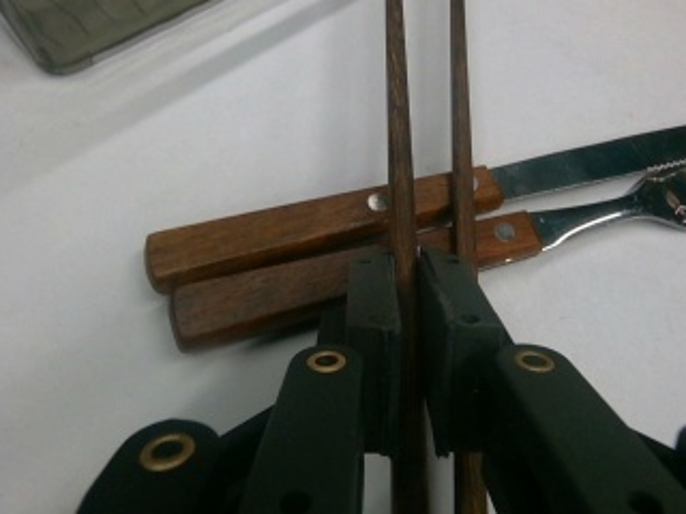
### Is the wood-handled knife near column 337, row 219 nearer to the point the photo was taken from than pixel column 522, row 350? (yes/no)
No.

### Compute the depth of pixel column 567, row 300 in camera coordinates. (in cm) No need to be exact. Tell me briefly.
Pixel column 567, row 300 sits 13 centimetres from the camera.

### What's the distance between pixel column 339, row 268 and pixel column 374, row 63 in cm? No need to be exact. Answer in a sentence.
As the crow flies, pixel column 339, row 268 to pixel column 374, row 63 is 9 centimetres.

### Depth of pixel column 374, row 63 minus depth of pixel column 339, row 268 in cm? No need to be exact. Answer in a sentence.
Subtracting the depth of pixel column 339, row 268 from that of pixel column 374, row 63 gives 5 centimetres.

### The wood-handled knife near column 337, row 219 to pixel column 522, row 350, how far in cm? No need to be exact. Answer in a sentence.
The distance separating the wood-handled knife near column 337, row 219 and pixel column 522, row 350 is roughly 7 centimetres.

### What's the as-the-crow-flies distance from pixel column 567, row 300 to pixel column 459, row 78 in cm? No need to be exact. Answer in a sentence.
As the crow flies, pixel column 567, row 300 to pixel column 459, row 78 is 8 centimetres.

